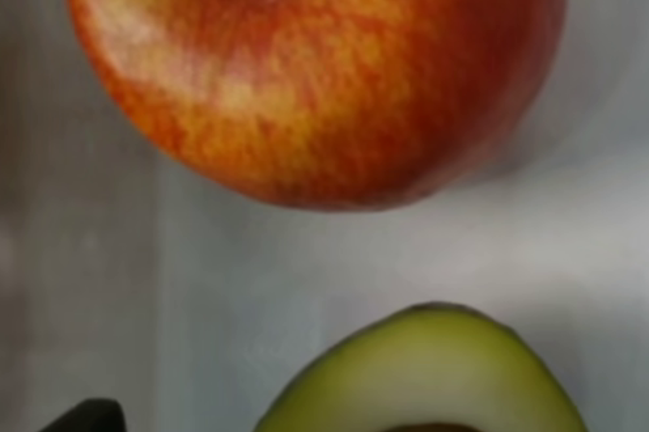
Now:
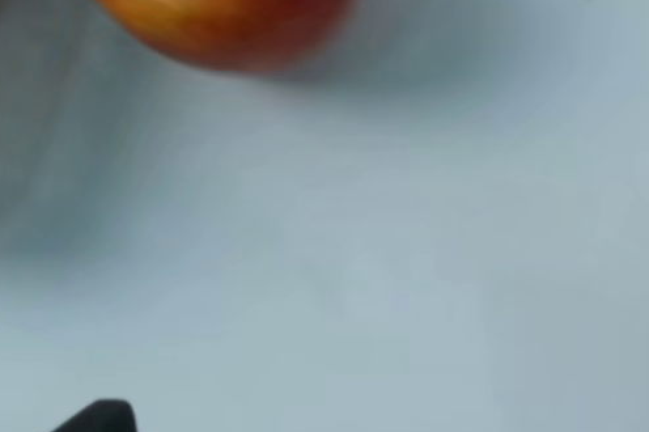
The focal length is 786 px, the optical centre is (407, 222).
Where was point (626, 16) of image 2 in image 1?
out of view
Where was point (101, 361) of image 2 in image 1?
out of view
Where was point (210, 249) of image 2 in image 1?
out of view
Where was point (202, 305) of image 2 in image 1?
out of view
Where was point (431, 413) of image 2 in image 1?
out of view
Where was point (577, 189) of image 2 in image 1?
out of view
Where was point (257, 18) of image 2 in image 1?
[442, 90]
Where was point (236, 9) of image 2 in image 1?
[404, 87]
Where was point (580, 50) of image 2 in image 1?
out of view
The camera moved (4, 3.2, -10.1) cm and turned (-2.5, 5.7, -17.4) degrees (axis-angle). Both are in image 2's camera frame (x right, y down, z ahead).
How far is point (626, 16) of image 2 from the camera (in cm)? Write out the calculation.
Match in image 1: out of view, so can't triangulate
Estimated depth ≈ 26.9 cm
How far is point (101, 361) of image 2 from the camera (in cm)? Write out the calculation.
Match in image 1: out of view, so can't triangulate
Estimated depth ≈ 27.7 cm
